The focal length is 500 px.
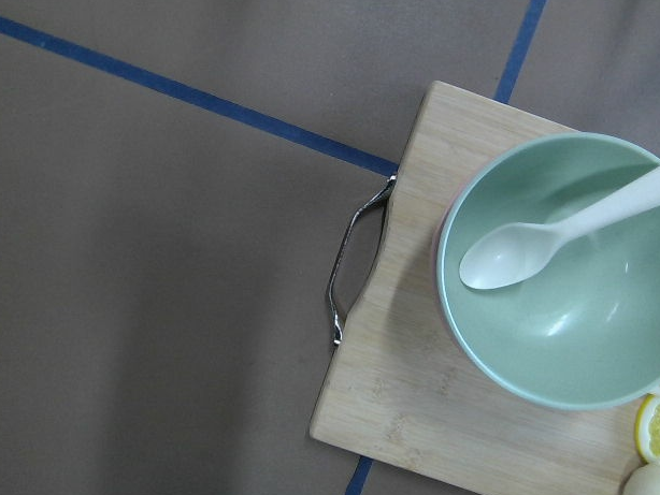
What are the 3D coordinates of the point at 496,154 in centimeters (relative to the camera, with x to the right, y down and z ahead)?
(10.3, -5.8, 30.9)

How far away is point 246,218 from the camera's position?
1.046ft

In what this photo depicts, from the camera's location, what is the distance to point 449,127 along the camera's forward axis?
1.010ft

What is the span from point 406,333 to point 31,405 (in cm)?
24.5

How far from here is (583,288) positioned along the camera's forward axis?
0.292 m

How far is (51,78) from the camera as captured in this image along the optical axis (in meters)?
0.314

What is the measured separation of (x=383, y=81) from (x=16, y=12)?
23.6 centimetres

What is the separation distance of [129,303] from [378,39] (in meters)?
0.233

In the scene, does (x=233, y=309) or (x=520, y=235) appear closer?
(x=520, y=235)

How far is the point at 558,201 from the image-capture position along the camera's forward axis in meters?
0.291

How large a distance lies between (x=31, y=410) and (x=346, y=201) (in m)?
0.243

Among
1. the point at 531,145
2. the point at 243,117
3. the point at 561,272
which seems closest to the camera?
the point at 531,145

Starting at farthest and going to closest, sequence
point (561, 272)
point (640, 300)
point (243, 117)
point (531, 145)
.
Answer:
point (243, 117)
point (561, 272)
point (640, 300)
point (531, 145)

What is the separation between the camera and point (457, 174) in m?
0.309

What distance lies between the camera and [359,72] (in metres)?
0.319

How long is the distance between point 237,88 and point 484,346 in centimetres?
21.5

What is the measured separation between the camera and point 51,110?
314mm

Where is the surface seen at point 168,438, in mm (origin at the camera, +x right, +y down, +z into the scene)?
(-105, 124, 321)

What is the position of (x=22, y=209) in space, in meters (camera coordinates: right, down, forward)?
(-0.195, -0.024, 0.315)

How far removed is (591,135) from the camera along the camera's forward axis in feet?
0.788

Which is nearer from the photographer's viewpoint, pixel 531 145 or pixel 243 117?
pixel 531 145

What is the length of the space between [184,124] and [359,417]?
8.55 inches
